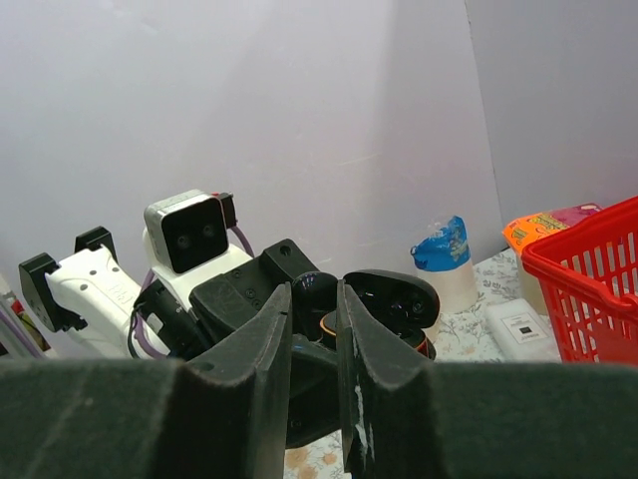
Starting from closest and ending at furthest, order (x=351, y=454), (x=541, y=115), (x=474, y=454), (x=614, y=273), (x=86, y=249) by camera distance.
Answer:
(x=474, y=454) → (x=351, y=454) → (x=86, y=249) → (x=614, y=273) → (x=541, y=115)

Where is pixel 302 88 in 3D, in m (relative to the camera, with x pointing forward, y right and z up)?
(0.761, -0.033, 0.303)

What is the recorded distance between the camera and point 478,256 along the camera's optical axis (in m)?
1.000

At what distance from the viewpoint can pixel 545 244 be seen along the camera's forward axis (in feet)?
1.519

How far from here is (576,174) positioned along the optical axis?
743mm

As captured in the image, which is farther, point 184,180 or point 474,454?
point 184,180

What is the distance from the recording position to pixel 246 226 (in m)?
0.798

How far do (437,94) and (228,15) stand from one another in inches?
17.81

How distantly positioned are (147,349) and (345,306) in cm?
29.3

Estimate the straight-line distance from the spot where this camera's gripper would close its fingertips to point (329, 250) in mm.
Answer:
718

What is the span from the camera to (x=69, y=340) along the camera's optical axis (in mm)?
739

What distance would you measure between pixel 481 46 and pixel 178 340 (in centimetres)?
85.2

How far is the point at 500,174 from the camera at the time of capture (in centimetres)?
92.8

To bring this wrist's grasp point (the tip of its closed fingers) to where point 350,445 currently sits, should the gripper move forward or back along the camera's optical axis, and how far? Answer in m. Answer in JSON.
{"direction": "back", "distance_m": 0.064}

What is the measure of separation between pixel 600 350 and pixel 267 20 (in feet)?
2.361

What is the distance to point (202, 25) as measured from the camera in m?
0.685

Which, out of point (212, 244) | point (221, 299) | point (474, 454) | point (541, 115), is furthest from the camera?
point (541, 115)

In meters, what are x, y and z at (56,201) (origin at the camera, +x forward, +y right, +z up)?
(0.691, -0.469, 0.076)

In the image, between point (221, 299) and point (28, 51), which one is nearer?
point (221, 299)

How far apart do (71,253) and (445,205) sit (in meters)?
0.793

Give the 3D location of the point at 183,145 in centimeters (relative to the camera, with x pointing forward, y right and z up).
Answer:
(72.7, -25.2, 18.4)

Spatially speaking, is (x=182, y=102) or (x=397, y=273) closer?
(x=397, y=273)

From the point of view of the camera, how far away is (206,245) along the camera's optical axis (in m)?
0.250

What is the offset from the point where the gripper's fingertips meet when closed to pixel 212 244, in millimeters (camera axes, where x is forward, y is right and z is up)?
(104, -68, 18)

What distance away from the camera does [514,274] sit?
0.844m

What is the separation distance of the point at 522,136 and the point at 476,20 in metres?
0.260

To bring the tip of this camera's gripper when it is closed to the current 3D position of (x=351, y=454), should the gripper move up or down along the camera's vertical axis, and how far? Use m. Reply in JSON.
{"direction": "down", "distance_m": 0.027}
